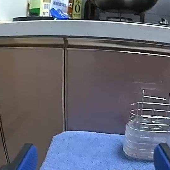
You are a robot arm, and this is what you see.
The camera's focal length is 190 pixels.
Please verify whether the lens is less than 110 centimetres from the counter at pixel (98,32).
yes
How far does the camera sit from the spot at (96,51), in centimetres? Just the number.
54.8
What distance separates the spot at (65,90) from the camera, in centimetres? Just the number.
59.9
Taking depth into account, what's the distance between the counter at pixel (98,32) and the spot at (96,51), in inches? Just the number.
2.2
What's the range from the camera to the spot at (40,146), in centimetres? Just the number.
68.0
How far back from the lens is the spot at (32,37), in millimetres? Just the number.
568
